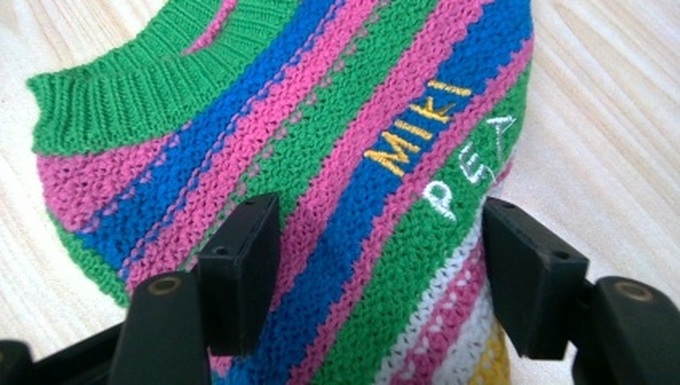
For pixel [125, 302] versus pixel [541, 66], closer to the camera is pixel [125, 302].
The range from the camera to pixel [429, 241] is 3.1 inches.
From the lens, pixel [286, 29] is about 4.0 inches away.
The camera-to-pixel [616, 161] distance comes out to 4.7 inches.
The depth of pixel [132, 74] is 3.9 inches.
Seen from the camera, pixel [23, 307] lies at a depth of 4.5 inches.
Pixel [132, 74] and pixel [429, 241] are 3.7 inches apart.
